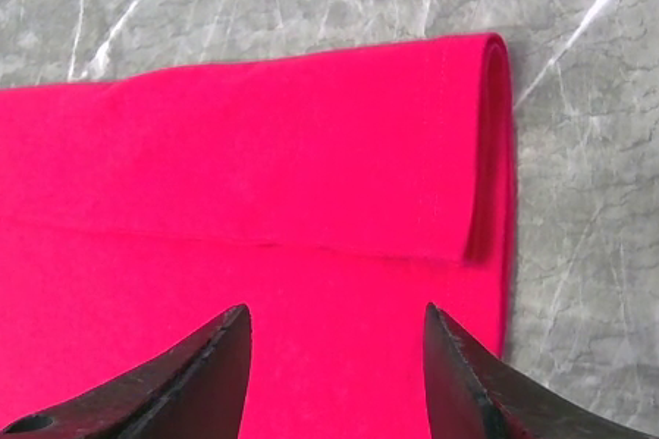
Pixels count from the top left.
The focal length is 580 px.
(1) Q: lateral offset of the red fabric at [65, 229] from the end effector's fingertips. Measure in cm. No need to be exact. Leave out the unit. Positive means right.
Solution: -17
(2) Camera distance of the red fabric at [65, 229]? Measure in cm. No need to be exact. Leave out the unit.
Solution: 35
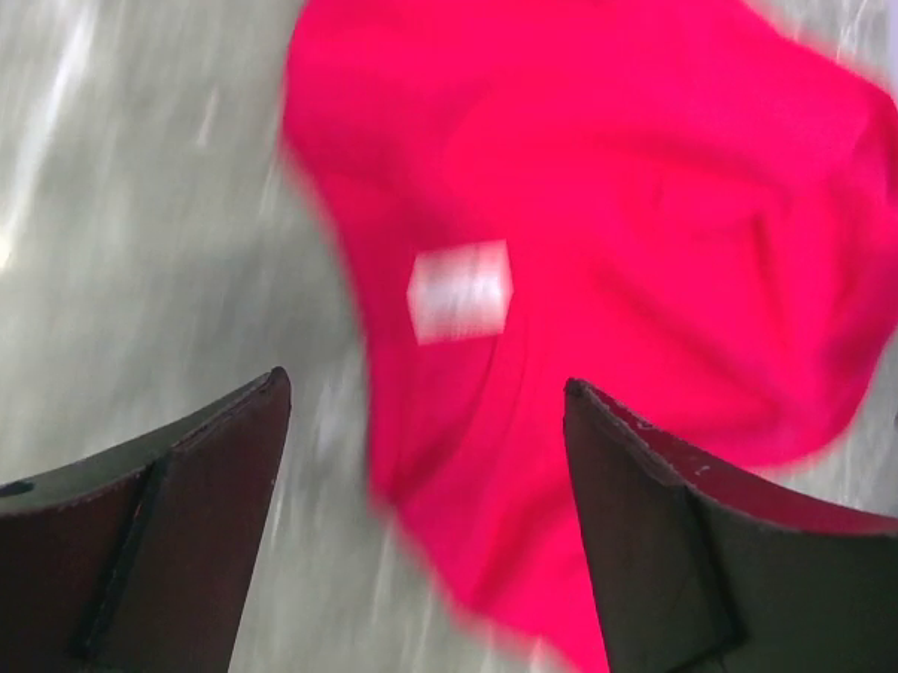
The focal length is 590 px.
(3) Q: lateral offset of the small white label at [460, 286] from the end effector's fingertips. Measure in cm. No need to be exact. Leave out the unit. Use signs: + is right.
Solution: +1
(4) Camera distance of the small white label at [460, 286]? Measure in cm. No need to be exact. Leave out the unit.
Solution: 27
